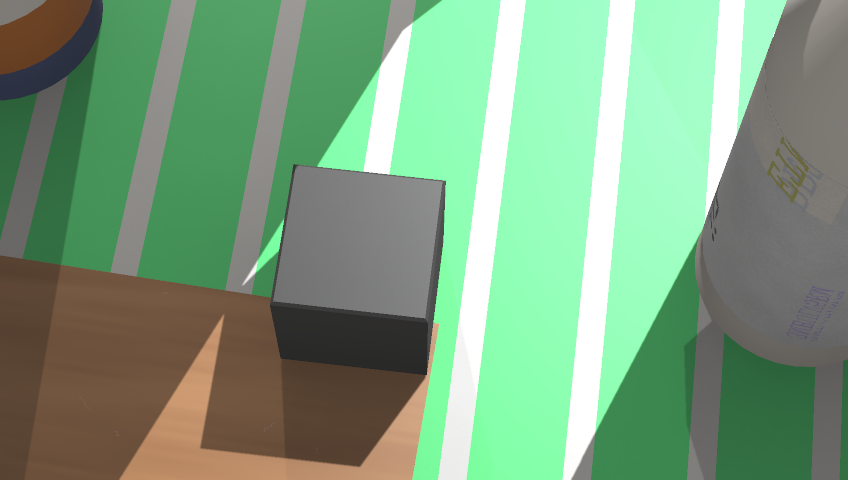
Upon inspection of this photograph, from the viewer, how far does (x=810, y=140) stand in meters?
0.377

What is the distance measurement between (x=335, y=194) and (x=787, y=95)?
130mm

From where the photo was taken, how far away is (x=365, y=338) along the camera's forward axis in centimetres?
45.4

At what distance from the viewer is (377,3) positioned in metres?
0.526

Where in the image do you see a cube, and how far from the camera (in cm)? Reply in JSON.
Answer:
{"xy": [359, 269], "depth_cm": 44.4}

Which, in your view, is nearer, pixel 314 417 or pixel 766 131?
pixel 766 131

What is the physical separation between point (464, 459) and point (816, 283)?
108 millimetres

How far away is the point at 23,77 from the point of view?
0.503m

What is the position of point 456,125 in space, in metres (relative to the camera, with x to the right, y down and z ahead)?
(0.010, -0.034, 0.509)

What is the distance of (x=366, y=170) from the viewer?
1.648ft

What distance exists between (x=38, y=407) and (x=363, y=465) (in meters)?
0.092

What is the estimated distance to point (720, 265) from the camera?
18.10 inches

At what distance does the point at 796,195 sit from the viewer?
1.304 feet

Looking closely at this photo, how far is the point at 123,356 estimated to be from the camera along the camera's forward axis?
0.477 m

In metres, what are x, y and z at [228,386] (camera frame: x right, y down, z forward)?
(-0.054, 0.041, 0.474)

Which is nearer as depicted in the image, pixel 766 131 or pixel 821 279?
pixel 766 131

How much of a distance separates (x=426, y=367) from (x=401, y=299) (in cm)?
3.5

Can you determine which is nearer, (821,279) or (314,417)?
(821,279)
